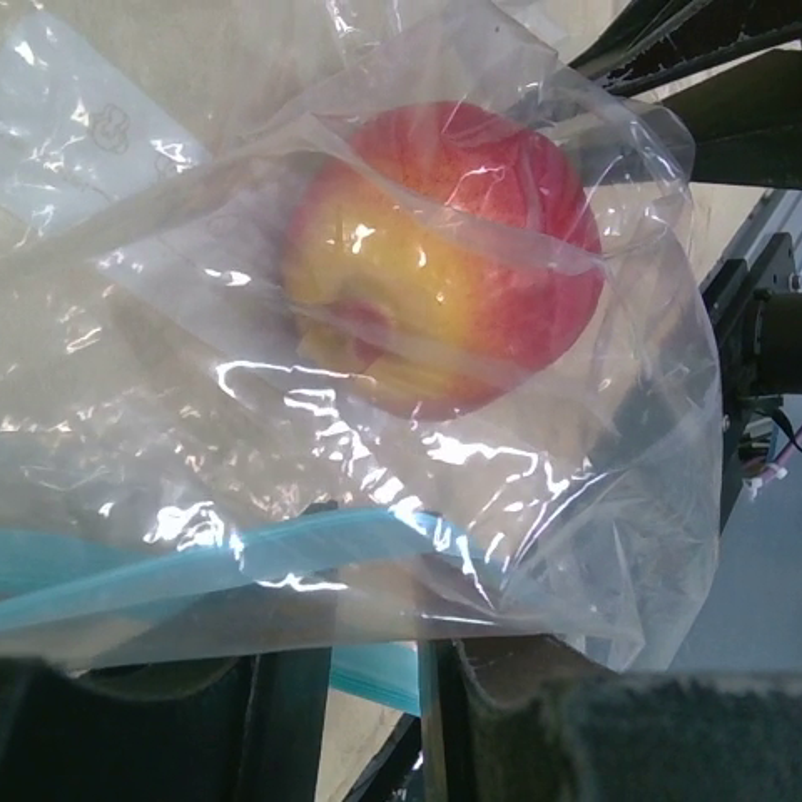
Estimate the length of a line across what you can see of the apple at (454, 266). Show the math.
True size: about 6.7 cm
Edge pixels: (319, 172), (568, 347)
Size in the image = sqrt((568 - 319)^2 + (347 - 172)^2) = 304 px
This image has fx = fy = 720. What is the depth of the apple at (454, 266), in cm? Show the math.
Depth = focal length * true size / size in the image = 720 * 6.7 / 304 = 15.9 cm
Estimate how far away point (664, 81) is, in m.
0.164
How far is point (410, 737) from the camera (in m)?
0.236
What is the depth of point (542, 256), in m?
0.153
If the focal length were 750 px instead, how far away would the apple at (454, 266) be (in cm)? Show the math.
Depth = focal length * true size / size in the image = 750 * 6.7 / 304 = 16.5 cm
